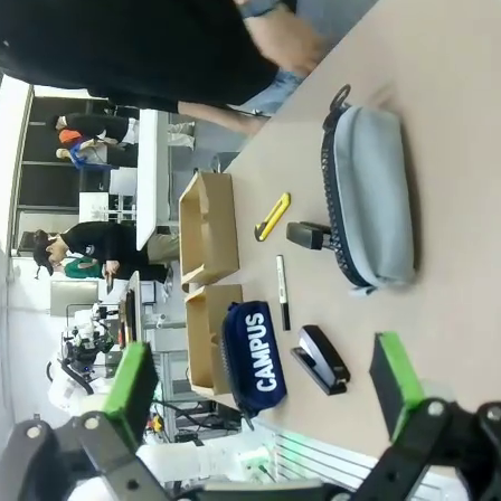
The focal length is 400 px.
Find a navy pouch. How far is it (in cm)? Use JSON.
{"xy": [256, 356], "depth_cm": 72.5}
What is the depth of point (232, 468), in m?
0.98
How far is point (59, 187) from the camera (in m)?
5.50
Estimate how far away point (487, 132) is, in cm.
33.7
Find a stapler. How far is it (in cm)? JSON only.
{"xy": [321, 358], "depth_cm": 55.2}
